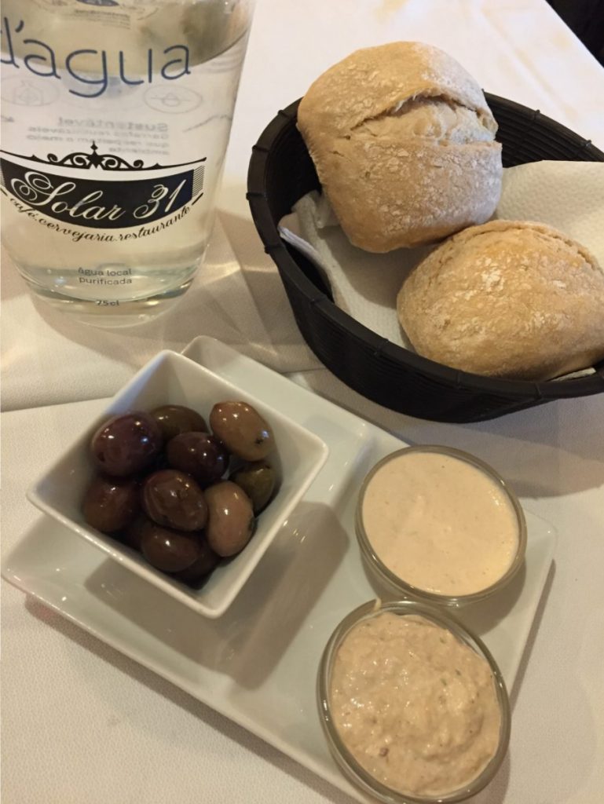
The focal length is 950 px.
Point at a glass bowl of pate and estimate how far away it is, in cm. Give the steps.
Location: (440, 527)
Edges: (361, 487), (518, 568)
Span in the image = √((518 - 361)² + (568 - 487)²) = 177 px
Physical span ≈ 6.6 cm
Depth = focal length · physical span / span in the image = 950 · 6.6 / 177 = 35.4 cm
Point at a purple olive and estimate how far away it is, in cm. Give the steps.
Location: (126, 444)
Edges: (96, 464), (157, 424)
Span in the image = √((157 - 96)² + (464 - 424)²) = 73 px
Physical span ≈ 2.4 cm
Depth = focal length · physical span / span in the image = 950 · 2.4 / 73 = 31.2 cm
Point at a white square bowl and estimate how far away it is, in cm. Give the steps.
Location: (201, 398)
Edges: (27, 492), (322, 465)
Span in the image = √((322 - 27)² + (492 - 465)²) = 296 px
Physical span ≈ 9.9 cm
Depth = focal length · physical span / span in the image = 950 · 9.9 / 296 = 31.8 cm
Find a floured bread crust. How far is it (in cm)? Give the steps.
Location: (402, 144)
Edges: (349, 56), (454, 232)
Span in the image = √((454 - 349)² + (232 - 56)²) = 205 px
Physical span ≈ 7.9 cm
Depth = focal length · physical span / span in the image = 950 · 7.9 / 205 = 36.6 cm
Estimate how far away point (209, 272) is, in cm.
41.2
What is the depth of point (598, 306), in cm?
35.6
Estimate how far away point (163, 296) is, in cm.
39.4
